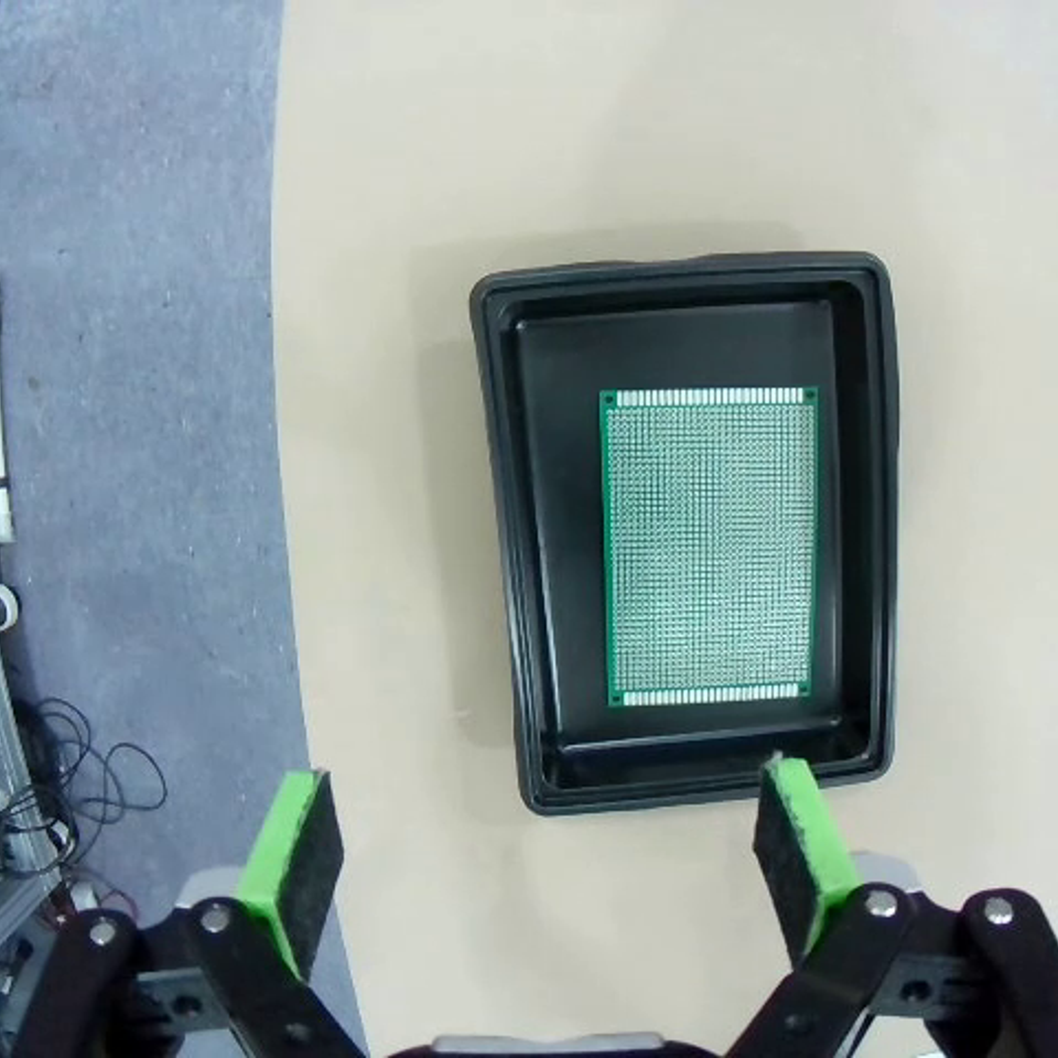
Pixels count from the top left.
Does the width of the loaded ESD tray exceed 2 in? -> yes
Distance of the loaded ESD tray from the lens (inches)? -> 11.3 in
